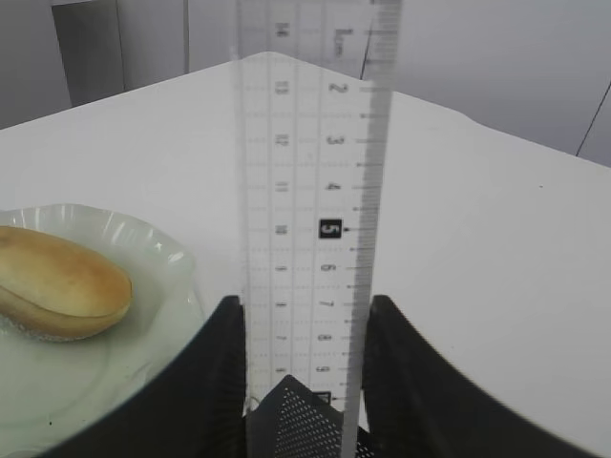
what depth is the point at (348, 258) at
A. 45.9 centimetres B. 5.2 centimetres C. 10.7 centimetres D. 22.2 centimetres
C
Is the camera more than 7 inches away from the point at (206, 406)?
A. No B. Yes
A
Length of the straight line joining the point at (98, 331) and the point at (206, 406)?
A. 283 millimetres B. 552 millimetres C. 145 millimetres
A
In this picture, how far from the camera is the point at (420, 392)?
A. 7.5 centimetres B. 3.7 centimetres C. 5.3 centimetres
A
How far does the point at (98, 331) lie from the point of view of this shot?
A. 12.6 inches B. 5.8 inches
A
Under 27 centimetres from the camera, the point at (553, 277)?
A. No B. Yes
A
